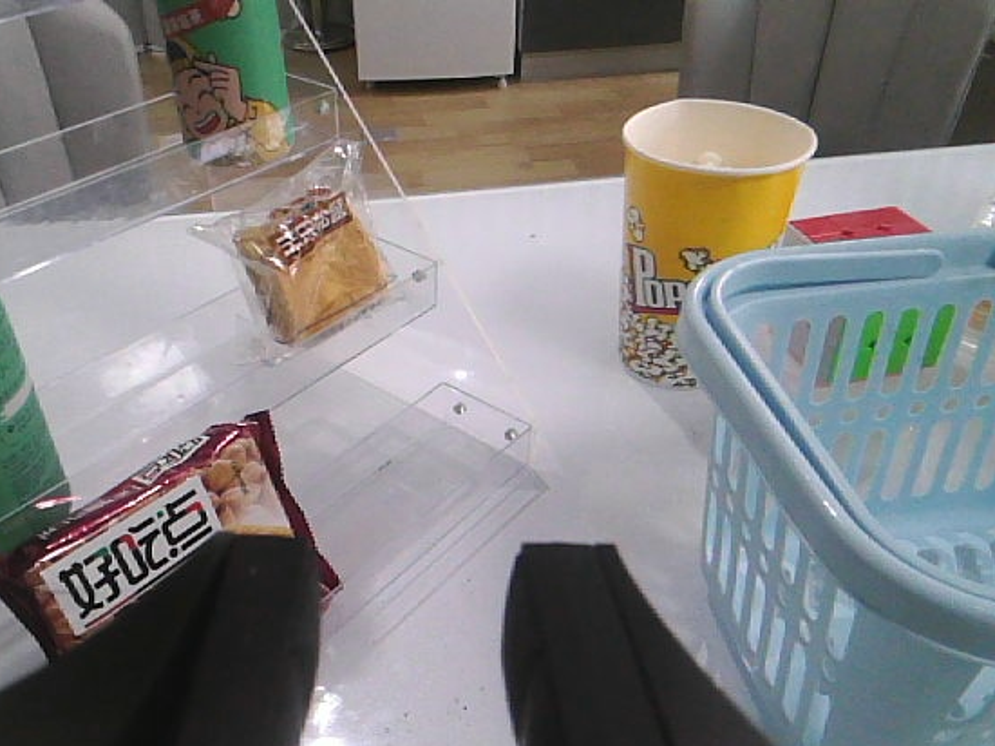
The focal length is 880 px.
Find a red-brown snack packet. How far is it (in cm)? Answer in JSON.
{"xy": [66, 583], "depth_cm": 37.6}
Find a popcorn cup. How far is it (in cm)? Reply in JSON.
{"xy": [720, 180], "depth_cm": 54.0}
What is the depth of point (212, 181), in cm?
50.1
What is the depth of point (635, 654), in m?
0.090
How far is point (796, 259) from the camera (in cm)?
43.2
